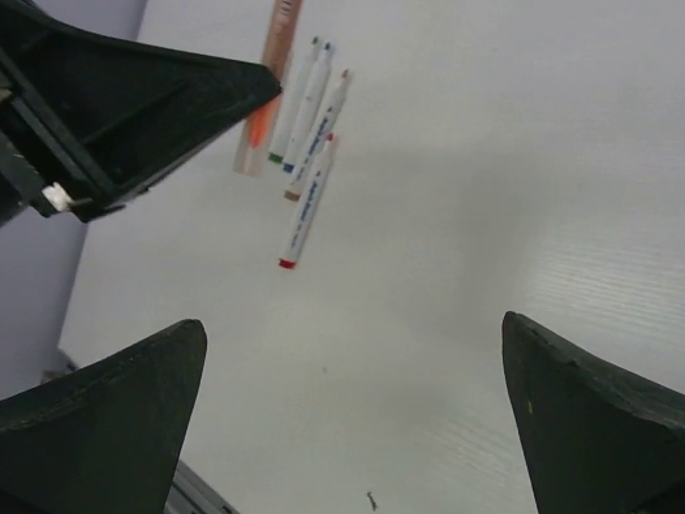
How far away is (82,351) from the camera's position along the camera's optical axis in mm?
662

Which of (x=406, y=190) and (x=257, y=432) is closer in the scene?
(x=406, y=190)

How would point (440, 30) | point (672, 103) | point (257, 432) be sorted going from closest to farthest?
point (672, 103) < point (440, 30) < point (257, 432)

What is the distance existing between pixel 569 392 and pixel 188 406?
3.71 inches

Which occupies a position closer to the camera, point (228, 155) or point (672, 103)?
point (672, 103)

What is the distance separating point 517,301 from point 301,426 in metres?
0.185

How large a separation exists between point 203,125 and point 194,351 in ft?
0.363

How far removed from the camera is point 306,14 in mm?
464

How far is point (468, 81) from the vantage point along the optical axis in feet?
1.074

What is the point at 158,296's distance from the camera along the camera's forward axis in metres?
0.553

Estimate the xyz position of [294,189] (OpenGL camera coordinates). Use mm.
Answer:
(-38, 55, -422)

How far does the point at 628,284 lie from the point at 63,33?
0.866 feet

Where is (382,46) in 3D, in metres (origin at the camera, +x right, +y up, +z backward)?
(0.030, 0.160, -0.389)

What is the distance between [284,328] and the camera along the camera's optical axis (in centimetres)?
40.5

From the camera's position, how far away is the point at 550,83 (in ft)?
0.940

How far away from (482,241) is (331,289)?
0.124 m

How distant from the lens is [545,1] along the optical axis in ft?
0.979

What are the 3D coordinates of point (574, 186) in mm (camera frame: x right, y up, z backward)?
(123, 37, -266)

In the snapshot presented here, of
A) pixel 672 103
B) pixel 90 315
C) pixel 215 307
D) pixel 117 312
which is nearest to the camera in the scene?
pixel 672 103

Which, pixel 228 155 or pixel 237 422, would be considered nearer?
pixel 237 422

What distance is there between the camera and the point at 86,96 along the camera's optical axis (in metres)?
0.207

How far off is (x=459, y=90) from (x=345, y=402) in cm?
22.0

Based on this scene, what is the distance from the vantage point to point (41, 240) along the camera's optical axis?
702 mm
